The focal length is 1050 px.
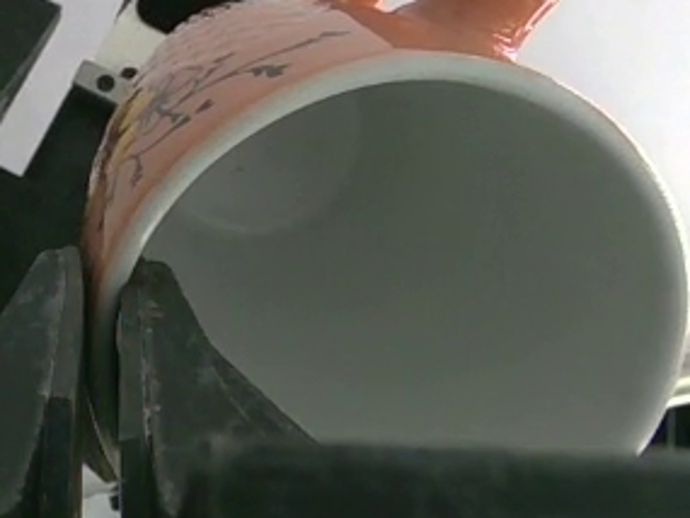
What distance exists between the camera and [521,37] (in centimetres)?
15.3

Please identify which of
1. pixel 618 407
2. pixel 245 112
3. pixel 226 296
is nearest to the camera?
pixel 245 112

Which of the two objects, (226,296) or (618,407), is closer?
(618,407)

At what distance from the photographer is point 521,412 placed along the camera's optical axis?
17.4cm

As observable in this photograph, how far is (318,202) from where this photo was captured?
0.203m

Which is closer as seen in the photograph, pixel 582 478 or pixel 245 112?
pixel 582 478

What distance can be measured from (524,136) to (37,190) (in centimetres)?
18.3

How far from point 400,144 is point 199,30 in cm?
4.3

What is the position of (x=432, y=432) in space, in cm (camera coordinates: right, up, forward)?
(1.3, -2.7, 17.9)

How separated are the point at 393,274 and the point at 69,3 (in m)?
0.632

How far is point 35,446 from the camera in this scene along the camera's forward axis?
0.076 metres

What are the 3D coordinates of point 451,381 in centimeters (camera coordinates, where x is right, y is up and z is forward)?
(1.6, -1.9, 18.1)

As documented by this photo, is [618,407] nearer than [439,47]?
No

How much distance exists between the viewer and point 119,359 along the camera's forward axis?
0.098 meters

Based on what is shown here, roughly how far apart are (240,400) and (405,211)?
10.3cm

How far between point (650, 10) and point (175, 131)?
0.828 m

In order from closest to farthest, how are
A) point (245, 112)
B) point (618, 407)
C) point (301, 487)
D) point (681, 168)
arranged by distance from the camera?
point (301, 487) < point (245, 112) < point (618, 407) < point (681, 168)

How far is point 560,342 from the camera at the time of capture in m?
0.170

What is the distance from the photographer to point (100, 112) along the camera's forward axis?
1.052 ft

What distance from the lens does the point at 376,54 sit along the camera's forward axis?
0.417ft

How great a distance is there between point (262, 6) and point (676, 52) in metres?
0.815

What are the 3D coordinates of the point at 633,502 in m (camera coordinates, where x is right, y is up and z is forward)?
(0.009, -0.008, 0.037)

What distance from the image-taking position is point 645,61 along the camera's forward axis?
91.6cm
